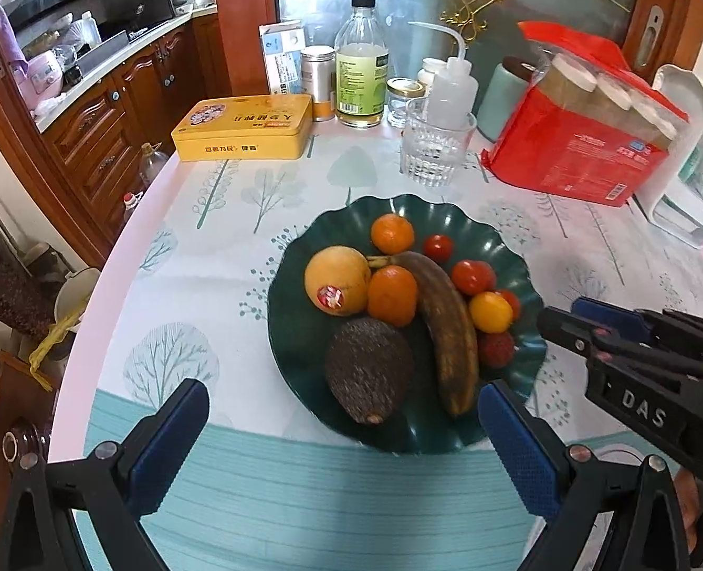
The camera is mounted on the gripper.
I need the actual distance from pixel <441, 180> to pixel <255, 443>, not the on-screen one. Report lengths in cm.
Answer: 34.1 centimeters
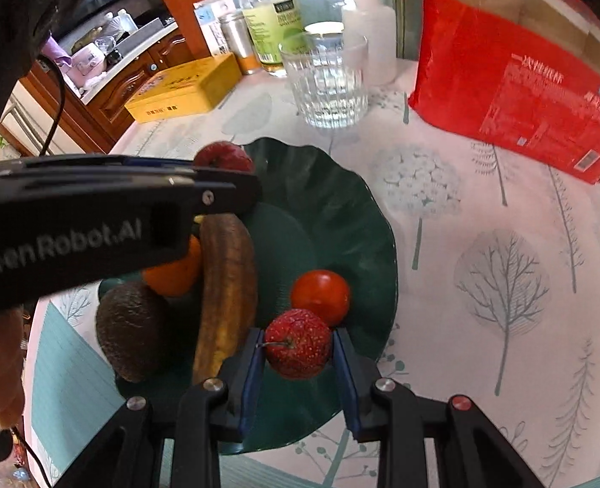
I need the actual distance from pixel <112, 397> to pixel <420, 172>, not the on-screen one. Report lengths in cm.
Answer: 34.6 centimeters
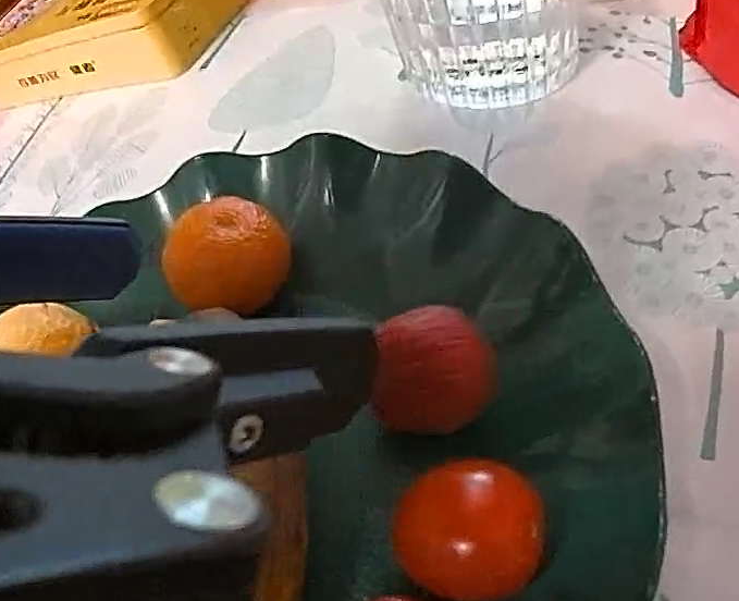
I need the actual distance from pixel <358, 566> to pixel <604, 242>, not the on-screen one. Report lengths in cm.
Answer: 12.9 centimeters
